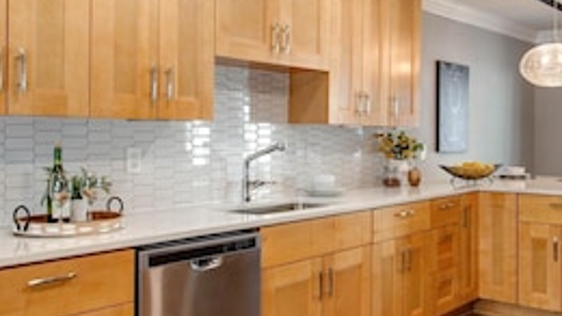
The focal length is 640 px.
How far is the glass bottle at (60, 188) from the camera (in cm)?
239.1
